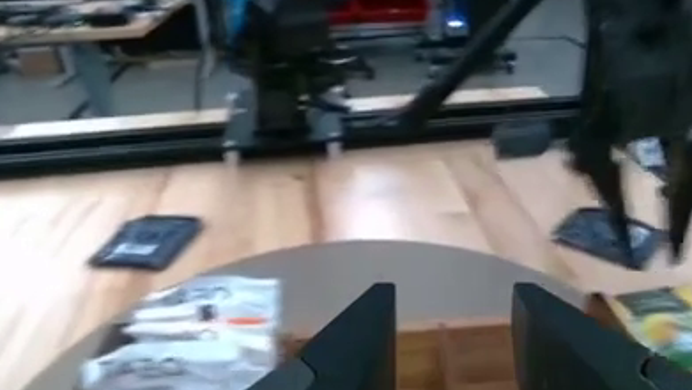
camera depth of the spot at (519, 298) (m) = 0.095
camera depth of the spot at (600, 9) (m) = 0.303
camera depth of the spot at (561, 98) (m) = 0.687
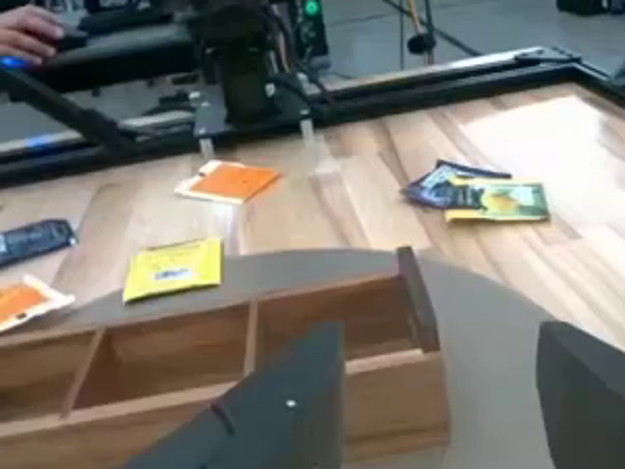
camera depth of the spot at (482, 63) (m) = 0.814
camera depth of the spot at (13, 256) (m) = 0.557
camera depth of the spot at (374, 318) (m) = 0.346
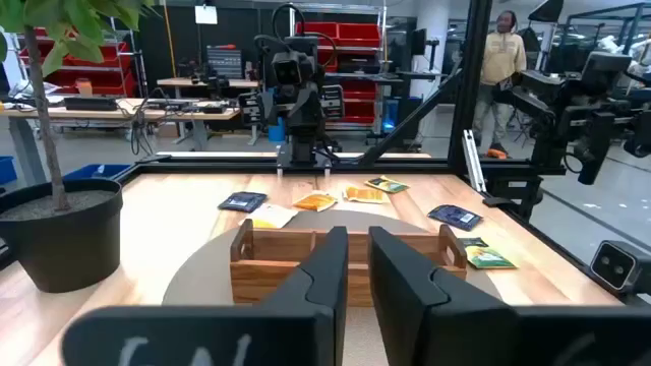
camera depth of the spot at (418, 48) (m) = 4.160
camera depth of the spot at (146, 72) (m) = 3.870
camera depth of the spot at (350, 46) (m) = 4.016
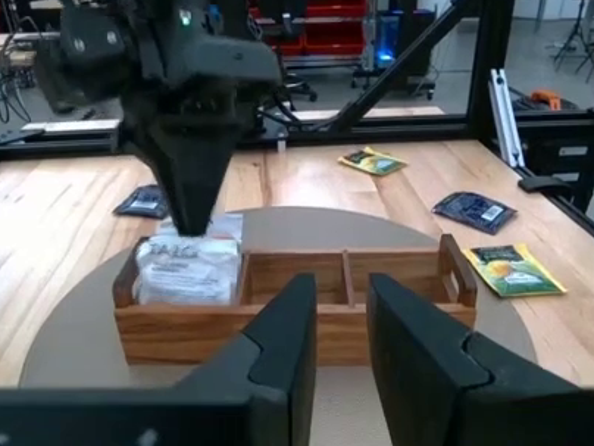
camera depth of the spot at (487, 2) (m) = 0.640
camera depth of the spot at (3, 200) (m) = 0.582
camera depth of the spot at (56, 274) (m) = 0.442
